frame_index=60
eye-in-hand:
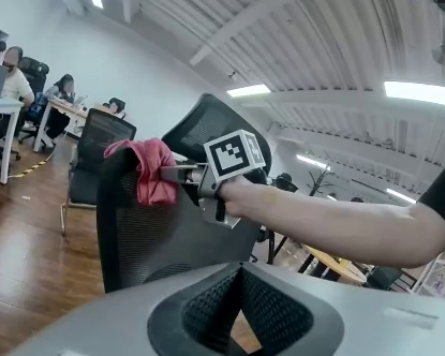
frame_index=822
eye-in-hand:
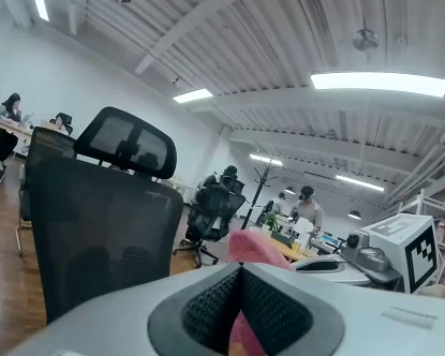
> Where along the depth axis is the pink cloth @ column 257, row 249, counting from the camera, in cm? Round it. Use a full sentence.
The depth of the pink cloth @ column 257, row 249 is 16 centimeters.
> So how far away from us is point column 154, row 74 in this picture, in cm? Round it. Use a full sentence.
The camera sees point column 154, row 74 at a depth of 328 centimeters.
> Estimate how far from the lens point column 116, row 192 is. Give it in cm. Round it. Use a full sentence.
Seen from the camera, point column 116, row 192 lies at a depth of 46 centimeters.
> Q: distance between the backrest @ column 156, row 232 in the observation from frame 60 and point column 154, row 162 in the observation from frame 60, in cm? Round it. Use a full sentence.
The vector from the backrest @ column 156, row 232 in the observation from frame 60 to point column 154, row 162 in the observation from frame 60 has a length of 15 centimeters.
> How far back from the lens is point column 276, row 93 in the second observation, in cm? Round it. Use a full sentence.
The scene depth at point column 276, row 93 in the second observation is 241 centimeters.
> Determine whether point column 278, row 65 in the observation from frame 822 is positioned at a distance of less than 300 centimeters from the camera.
yes
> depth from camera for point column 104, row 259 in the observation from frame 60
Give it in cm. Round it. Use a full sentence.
Point column 104, row 259 in the observation from frame 60 is at a depth of 25 centimeters.
